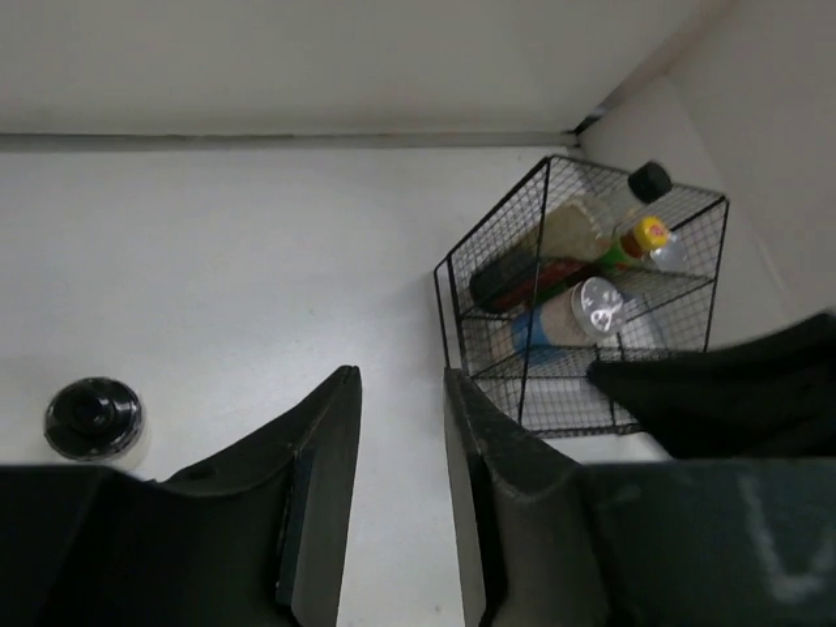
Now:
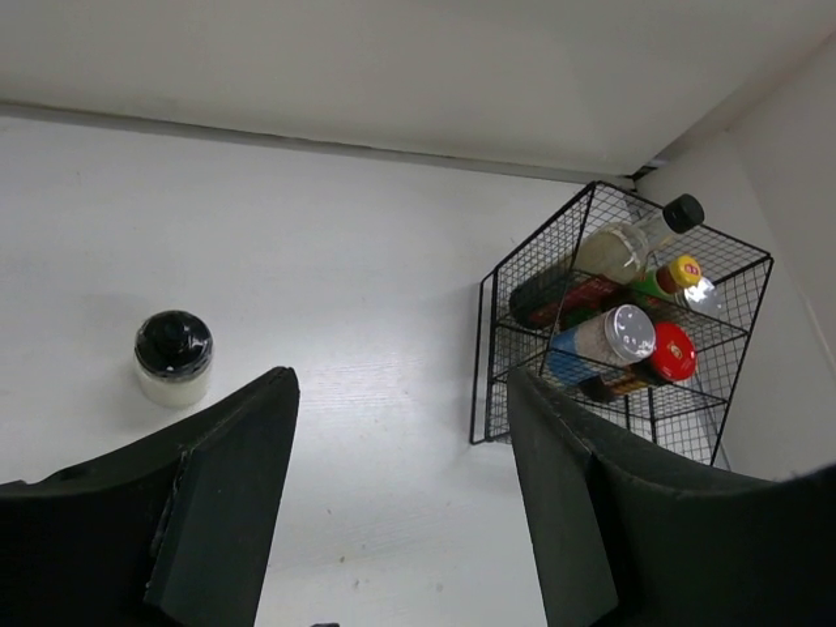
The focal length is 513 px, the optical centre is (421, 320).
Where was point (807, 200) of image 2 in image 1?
[755, 139]
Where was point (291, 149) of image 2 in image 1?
[202, 150]
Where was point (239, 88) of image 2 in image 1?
[125, 87]
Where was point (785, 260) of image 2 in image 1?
[735, 199]
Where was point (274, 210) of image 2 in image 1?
[194, 226]
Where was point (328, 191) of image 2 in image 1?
[252, 193]
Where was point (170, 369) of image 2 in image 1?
[94, 451]
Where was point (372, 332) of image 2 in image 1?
[327, 346]
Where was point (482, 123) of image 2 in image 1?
[413, 94]
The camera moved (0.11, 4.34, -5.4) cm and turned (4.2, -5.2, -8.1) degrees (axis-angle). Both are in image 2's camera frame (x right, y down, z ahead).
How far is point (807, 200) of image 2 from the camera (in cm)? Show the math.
Same point in image 1: (755, 139)
Lens distortion: small
Corrected for the turn = (755, 139) rotated by (-4.2, 5.2, 8.1) degrees = (839, 223)
Shift in x = 839 - 807 = 32 px
Pixels from centre = 839 - 421 = 418 px
Depth = (focal length * move right - pixels from centre * move ahead) / shift = (513 * 0.11 - 418 * (-5.4)) / 32 = (56.43 - (-2257.2)) / 32 = 2313.63 / 32 = 72.3 cm
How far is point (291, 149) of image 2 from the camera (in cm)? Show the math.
Same point in image 1: (202, 150)
Lens distortion: small
Corrected for the turn = (202, 150) rotated by (-4.2, 5.2, 8.1) degrees = (281, 171)
Shift in y = 171 - 149 = 22 px
Pixels from centre = 171 - 320 = -149 px
Depth = (focal length * move down - pixels from centre * move ahead) / shift = (513 * 4.34 - (-149) * (-5.4)) / 22 = (2226.42 - 804.6) / 22 = 1421.82 / 22 = 64.6 cm
